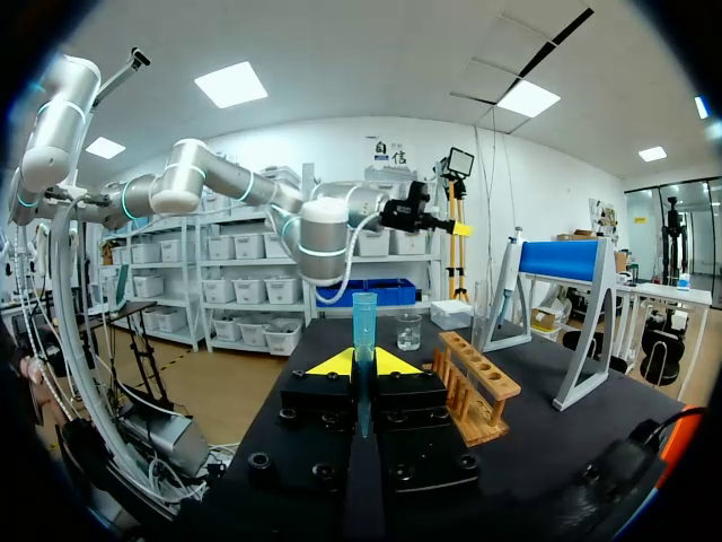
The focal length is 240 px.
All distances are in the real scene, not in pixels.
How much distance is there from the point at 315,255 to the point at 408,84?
228.6 centimetres

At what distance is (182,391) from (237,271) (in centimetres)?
151.7

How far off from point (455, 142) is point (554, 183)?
70.64 inches

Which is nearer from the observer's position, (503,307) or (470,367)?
(470,367)

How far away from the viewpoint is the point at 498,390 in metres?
0.226

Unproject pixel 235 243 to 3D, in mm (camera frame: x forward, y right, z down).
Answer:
(2022, -1245, -194)

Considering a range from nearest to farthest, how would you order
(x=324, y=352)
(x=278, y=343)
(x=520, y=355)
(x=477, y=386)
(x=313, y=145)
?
1. (x=477, y=386)
2. (x=520, y=355)
3. (x=324, y=352)
4. (x=278, y=343)
5. (x=313, y=145)

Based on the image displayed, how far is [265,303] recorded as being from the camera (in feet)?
6.780

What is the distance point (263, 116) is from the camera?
2.241 metres

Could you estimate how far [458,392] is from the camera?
0.947ft

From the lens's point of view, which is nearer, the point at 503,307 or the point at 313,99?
the point at 503,307

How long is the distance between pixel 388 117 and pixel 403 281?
1.949 meters

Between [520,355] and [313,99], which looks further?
[313,99]

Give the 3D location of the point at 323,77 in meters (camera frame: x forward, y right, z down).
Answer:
(1.708, -0.402, -1.750)

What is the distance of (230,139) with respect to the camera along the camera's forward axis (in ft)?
7.939

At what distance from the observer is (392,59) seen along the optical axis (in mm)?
1471

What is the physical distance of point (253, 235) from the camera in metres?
2.021

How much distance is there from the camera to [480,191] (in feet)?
8.424

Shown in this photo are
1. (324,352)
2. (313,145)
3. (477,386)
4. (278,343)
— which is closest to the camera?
(477,386)

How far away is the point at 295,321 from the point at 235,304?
0.615m

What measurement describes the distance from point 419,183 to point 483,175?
2648 mm

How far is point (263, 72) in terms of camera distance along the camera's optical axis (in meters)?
1.485

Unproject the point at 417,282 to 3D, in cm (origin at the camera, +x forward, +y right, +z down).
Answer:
(259.3, 57.6, 21.1)
